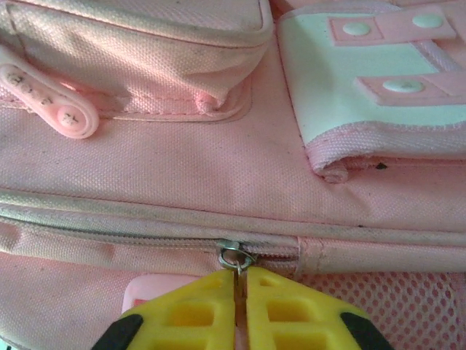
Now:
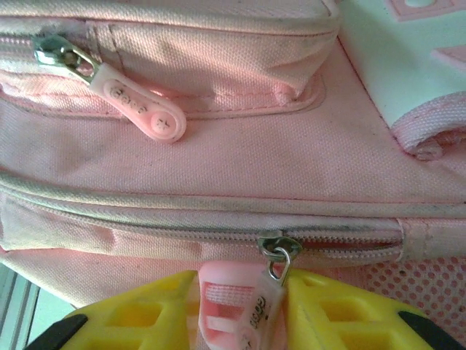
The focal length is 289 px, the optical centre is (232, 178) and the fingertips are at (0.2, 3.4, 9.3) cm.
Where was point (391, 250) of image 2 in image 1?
[288, 264]
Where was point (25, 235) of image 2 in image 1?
out of view
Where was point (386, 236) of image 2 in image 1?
[284, 252]
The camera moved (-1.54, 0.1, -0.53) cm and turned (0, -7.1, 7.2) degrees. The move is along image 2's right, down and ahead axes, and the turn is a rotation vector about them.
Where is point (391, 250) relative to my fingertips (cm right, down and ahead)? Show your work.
In image 1: (288, 264)
Lens distortion: small
Without the rotation = (288, 264) rotated by (0, 7.1, -7.2) degrees = (337, 257)
Disparity in x = 337 - 391 = -54 px
Pixels from centre = 337 - 232 = 105 px
Depth = (focal length × move right - pixels from centre × move ahead) / disparity = (289 × (-1.54) - 105 × (-0.53)) / (-54) = (-445.06 - (-55.65)) / (-54) = -389.41 / (-54) = 7.2 cm
Right of the camera = (x - centre x) × depth / focal length = (391 - 232) × 7.2 / 289 = 4.0 cm
Down from the camera = (y - centre y) × depth / focal length = (250 - 178) × 7.2 / 289 = 1.8 cm
Offset = (right, down, depth) - fingertips = (4.0, 1.8, 7.2) - (0.2, 3.4, 9.3) = (3.8, -1.6, -2.1) cm
Would the fingertips close on that exact spot? no
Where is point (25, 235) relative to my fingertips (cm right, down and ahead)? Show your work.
In image 1: out of view, so can't triangulate
Estimated depth ≈ 10.6 cm
Right of the camera = (x - centre x) × depth / focal length = (25 - 232) × 10.6 / 289 = -7.6 cm
Down from the camera = (y - centre y) × depth / focal length = (235 - 178) × 10.6 / 289 = 2.1 cm
Offset = (right, down, depth) - fingertips = (-7.6, 2.1, 10.6) - (0.2, 3.4, 9.3) = (-7.8, -1.3, 1.3) cm
Would the fingertips close on that exact spot? no
